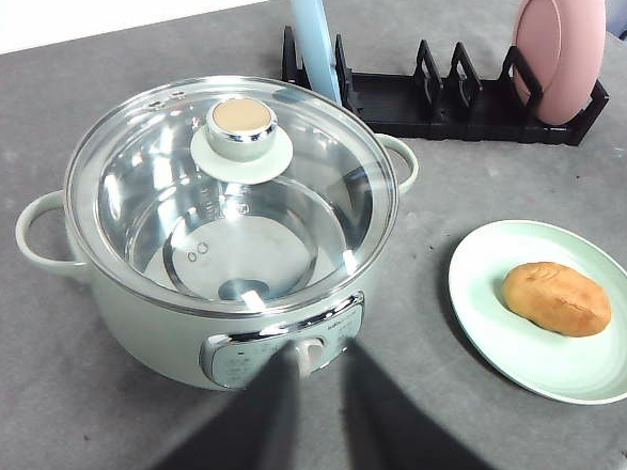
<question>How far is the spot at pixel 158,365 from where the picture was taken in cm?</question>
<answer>36.5 cm.</answer>
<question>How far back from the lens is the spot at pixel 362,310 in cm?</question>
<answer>36.5 cm.</answer>
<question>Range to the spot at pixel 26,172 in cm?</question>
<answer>54.0 cm.</answer>
